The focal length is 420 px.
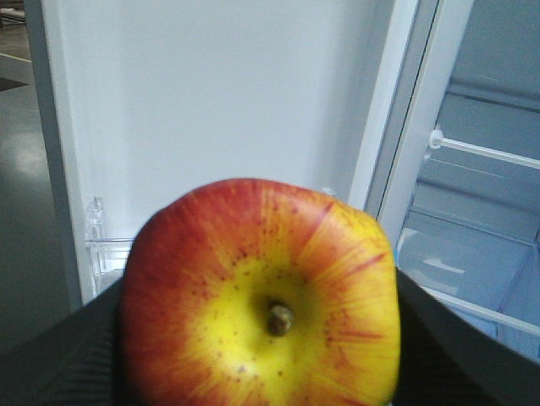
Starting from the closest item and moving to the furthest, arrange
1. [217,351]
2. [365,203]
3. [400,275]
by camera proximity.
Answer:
1. [217,351]
2. [400,275]
3. [365,203]

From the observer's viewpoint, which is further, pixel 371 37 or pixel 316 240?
pixel 371 37

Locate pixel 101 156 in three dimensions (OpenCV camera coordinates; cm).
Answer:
(-16.6, -4.6, 41.6)

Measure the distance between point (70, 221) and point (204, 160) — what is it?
155mm

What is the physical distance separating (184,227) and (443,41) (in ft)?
1.54

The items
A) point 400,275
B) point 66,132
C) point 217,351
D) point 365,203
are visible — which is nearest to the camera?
point 217,351

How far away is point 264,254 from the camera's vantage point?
89 mm

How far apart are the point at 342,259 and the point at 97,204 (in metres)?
0.41

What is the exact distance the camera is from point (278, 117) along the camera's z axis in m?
0.44

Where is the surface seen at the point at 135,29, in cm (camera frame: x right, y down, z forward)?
(-11.9, -15.4, 37.0)

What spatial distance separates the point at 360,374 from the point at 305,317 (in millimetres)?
15

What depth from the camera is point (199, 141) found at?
44.4cm

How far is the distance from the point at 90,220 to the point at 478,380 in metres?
0.43

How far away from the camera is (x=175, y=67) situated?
1.298 ft

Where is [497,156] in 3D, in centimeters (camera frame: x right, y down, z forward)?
(28.5, -5.9, 53.0)

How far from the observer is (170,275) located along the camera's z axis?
0.12 meters

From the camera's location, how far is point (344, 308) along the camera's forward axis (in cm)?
8.8

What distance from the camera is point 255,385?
86 mm

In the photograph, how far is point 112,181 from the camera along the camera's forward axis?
44.7 centimetres

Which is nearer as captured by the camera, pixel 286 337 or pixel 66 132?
pixel 286 337

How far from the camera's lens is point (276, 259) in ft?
0.29

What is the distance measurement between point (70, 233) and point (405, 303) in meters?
0.44

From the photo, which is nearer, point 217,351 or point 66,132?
point 217,351
